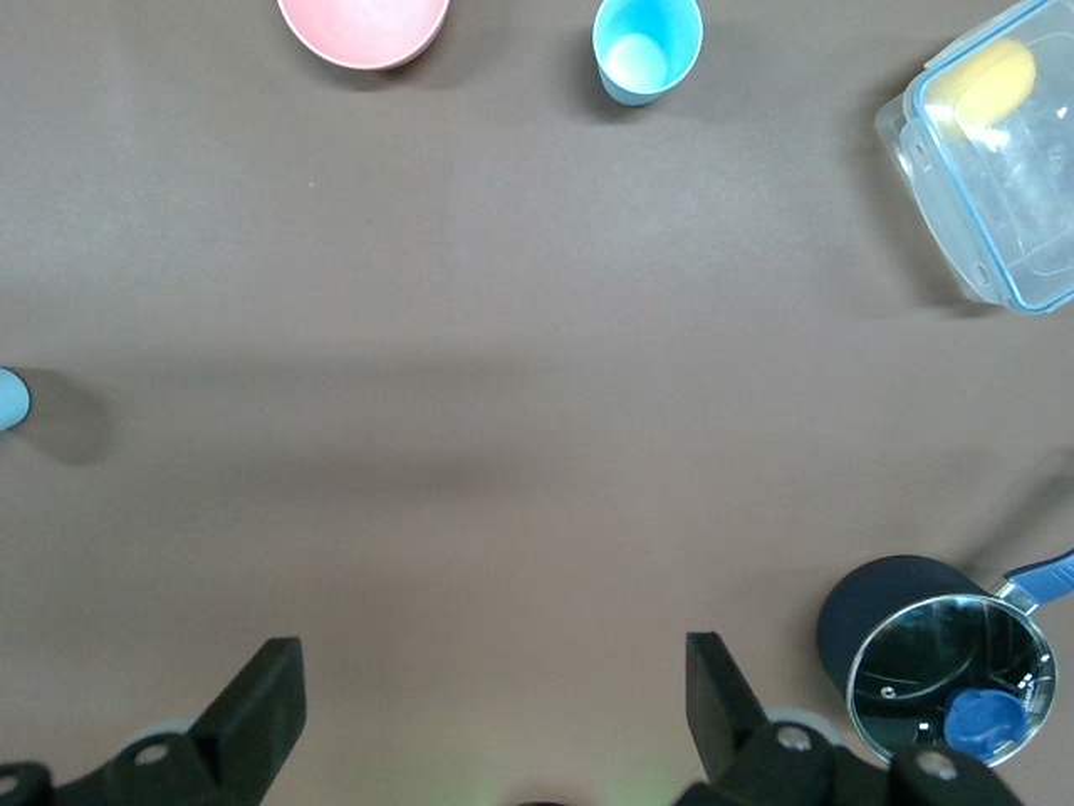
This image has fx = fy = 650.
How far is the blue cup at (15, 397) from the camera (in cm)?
59.8
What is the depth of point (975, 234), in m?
0.470
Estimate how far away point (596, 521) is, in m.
0.610
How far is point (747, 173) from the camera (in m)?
0.542
